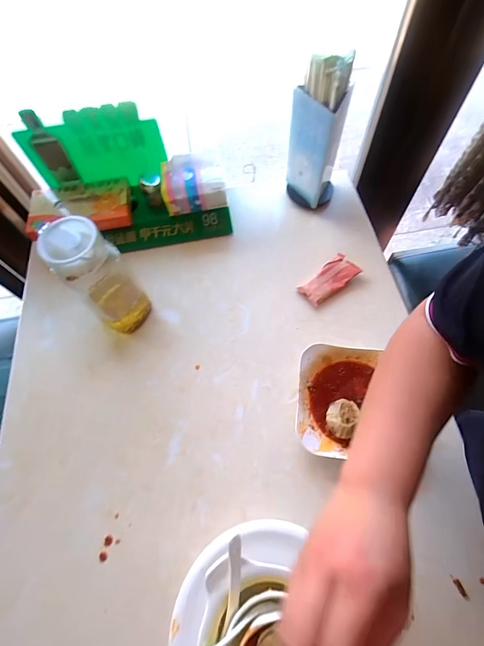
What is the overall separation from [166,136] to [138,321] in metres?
1.59

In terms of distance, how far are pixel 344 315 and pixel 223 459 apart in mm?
314

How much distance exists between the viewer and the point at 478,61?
1.698ft

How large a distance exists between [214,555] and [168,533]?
8.4 centimetres

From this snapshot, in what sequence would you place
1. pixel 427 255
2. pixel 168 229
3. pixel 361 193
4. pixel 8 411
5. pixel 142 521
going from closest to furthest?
pixel 142 521
pixel 8 411
pixel 168 229
pixel 361 193
pixel 427 255

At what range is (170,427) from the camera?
0.49m

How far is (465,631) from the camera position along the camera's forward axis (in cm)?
37.8

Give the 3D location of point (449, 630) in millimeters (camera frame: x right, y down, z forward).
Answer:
(251, 373, 380)

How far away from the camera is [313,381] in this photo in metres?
0.50

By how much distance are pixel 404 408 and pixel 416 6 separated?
53.3 centimetres

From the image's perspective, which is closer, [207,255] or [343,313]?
[343,313]

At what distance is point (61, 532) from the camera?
1.437 feet

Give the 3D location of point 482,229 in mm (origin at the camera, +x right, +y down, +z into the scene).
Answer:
(565, -219, 735)

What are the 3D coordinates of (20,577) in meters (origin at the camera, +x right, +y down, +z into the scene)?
(-0.294, 0.339, 0.421)

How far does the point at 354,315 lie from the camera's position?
0.56 metres

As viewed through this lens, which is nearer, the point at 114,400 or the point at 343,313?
the point at 114,400

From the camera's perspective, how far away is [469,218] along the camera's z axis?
73.3 cm

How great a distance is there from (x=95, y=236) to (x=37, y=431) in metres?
0.31

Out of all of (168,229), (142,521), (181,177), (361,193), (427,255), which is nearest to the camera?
(142,521)

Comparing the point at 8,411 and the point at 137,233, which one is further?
the point at 137,233

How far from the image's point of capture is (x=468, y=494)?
1.441 feet

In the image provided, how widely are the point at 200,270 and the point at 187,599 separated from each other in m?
0.49

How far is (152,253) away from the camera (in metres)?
0.63
